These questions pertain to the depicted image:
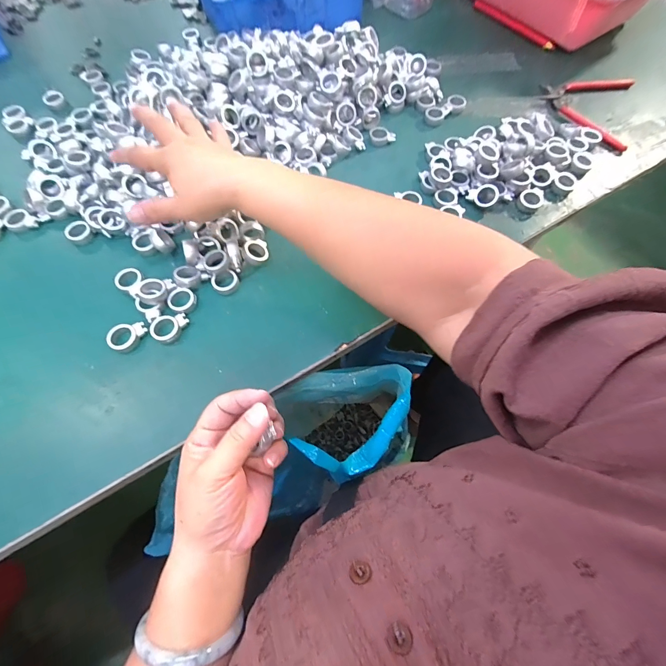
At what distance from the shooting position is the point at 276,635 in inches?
7.56

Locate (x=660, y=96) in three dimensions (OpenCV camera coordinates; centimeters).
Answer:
(48.1, -34.6, 48.8)

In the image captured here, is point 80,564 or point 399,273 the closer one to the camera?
point 399,273

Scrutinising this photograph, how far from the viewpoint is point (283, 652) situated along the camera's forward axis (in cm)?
18.1

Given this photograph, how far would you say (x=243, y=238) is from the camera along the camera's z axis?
35.7 centimetres

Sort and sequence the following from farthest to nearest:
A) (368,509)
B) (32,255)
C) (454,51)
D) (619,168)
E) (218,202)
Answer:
1. (454,51)
2. (619,168)
3. (32,255)
4. (218,202)
5. (368,509)

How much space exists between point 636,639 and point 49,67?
82.0cm

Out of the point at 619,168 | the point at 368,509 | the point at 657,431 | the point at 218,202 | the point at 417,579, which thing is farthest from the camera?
the point at 619,168

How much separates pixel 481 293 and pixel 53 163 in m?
0.506

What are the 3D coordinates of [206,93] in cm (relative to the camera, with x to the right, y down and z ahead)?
(-15.3, -29.0, 40.2)

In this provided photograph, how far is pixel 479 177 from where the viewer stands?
38.6cm

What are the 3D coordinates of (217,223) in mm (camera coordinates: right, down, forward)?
(-120, -114, 348)

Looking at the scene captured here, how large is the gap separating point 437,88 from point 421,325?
38.8 centimetres

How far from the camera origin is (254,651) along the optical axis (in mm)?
193

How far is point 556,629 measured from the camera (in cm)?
13.9

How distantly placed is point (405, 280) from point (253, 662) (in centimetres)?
24.5

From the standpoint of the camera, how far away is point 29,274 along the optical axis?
349 mm

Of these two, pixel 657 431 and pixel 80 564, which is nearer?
pixel 657 431

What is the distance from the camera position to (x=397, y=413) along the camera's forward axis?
14.87 inches

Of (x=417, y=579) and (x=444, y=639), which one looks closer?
(x=444, y=639)

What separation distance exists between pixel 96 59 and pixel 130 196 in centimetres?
32.8

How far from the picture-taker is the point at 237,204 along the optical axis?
0.277m

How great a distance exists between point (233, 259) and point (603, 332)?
11.59 inches
